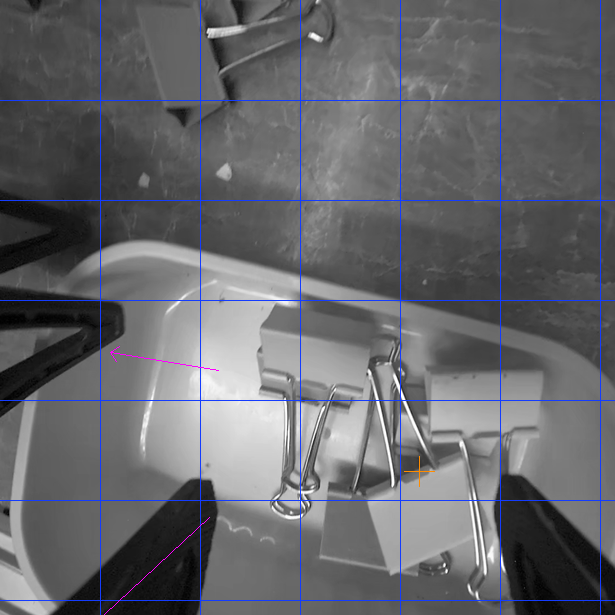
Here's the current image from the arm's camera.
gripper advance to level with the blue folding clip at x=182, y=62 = 16 cm
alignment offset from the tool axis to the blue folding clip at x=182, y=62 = left 9 cm, then up 10 cm
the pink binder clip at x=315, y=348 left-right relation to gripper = left
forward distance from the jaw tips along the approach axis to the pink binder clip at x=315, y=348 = 8 cm
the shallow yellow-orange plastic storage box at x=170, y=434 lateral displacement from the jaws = left 11 cm
